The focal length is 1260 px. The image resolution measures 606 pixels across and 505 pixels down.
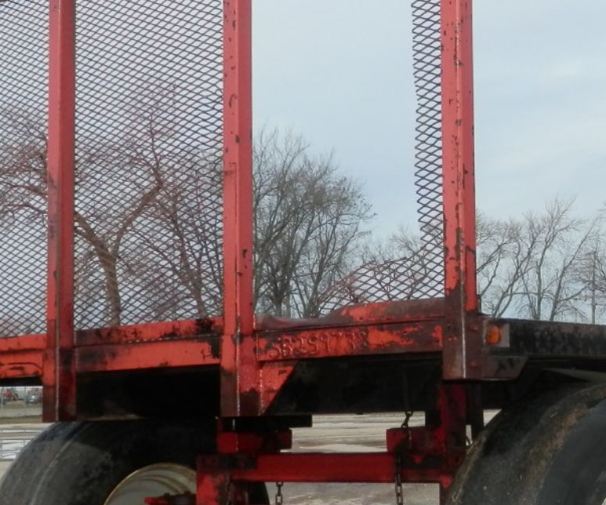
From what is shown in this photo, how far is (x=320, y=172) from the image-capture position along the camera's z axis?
4066 millimetres

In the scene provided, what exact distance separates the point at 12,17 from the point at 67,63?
411 millimetres

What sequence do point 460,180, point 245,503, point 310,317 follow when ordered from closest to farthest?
point 460,180 → point 310,317 → point 245,503

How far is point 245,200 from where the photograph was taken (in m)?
3.96

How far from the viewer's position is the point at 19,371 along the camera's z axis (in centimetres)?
453

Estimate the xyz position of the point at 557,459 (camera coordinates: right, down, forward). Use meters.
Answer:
(0.71, 0.58, 3.44)

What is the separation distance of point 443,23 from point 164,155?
1143 mm

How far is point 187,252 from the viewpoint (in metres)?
4.19

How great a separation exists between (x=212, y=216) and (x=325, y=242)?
1.25ft

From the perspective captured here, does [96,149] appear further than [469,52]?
Yes

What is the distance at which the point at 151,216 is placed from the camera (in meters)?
4.27

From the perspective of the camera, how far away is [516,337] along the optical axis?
3394 mm

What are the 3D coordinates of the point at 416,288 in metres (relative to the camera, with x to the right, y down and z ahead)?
(0.32, 0.10, 3.56)

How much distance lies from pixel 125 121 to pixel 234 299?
2.71ft

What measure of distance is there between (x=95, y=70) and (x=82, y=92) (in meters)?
0.08

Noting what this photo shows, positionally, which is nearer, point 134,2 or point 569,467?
point 569,467

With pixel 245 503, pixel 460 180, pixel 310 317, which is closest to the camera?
pixel 460 180

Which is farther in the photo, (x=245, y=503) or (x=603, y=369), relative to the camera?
(x=245, y=503)

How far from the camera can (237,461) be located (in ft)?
15.9

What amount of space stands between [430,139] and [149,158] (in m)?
1.12

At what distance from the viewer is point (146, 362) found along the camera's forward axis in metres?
4.16

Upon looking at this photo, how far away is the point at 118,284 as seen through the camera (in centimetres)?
437

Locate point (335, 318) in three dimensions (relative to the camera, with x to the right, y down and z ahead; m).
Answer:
(0.10, 0.20, 3.82)
